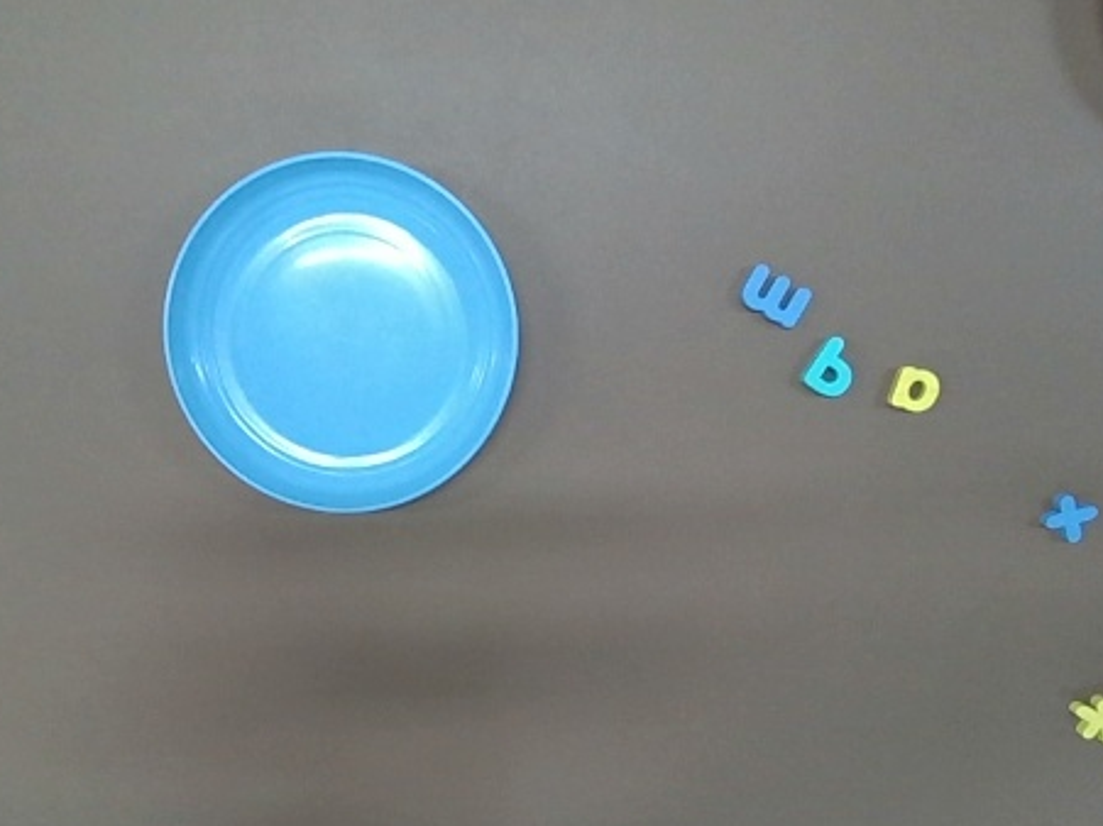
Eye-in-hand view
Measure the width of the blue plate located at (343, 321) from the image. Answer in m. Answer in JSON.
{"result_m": 0.197}
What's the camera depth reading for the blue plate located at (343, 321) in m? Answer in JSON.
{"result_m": 0.543}
